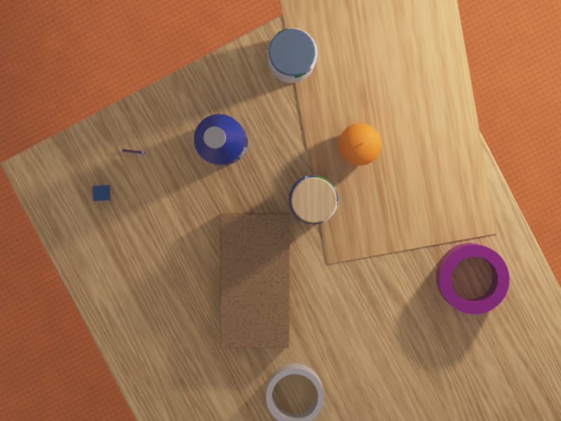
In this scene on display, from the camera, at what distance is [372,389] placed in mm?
1889

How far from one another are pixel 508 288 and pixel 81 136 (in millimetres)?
746

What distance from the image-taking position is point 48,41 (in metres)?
2.58

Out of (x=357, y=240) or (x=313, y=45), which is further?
(x=357, y=240)

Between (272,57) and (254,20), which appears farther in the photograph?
(254,20)

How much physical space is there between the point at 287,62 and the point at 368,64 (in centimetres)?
18.3

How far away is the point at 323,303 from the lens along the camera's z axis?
188.3 centimetres

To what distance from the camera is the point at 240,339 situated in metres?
1.85

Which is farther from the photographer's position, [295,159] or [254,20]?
[254,20]

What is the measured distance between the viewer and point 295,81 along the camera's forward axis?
182.4 centimetres

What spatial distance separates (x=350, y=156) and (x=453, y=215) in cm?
20.7

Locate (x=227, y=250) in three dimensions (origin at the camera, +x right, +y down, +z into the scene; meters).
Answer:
(-0.087, 0.066, 1.845)

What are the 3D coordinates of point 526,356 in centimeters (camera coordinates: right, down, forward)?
(41.3, 24.4, 188.6)

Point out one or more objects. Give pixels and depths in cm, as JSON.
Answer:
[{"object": "jar", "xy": [292, 55], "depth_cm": 174.1}]

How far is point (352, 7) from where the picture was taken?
186.1 cm

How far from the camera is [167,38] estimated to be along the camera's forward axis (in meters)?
2.58

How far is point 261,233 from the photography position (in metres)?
1.84

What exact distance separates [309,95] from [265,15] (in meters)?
0.76
